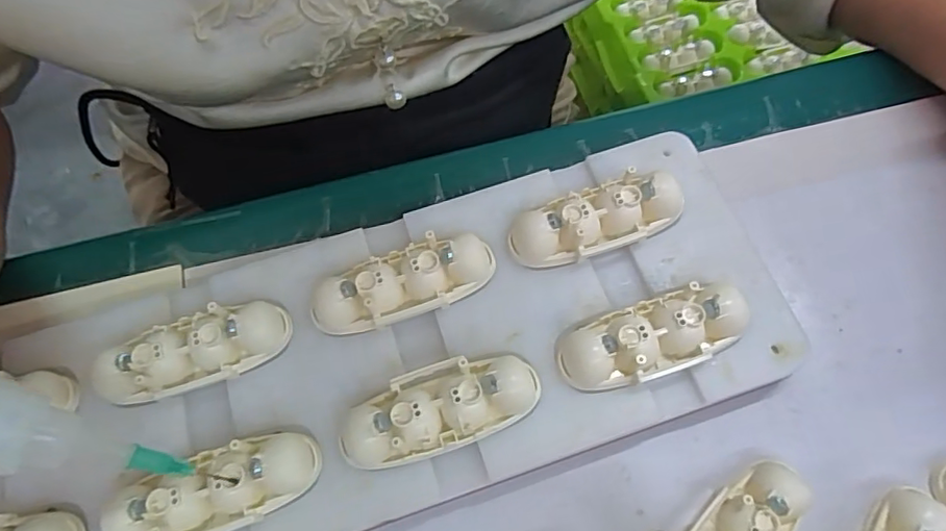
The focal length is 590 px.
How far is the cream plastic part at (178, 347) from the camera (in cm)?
19.6
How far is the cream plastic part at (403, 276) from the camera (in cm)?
20.2
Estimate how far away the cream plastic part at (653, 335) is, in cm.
19.1
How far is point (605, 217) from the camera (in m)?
0.200
